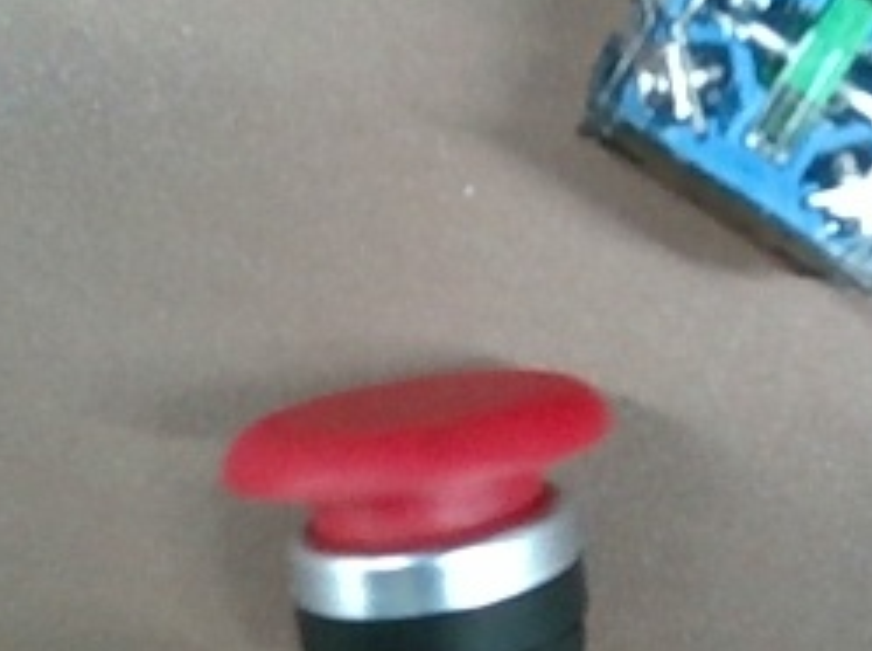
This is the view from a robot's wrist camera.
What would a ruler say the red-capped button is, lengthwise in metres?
0.036
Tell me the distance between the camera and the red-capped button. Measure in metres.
0.127
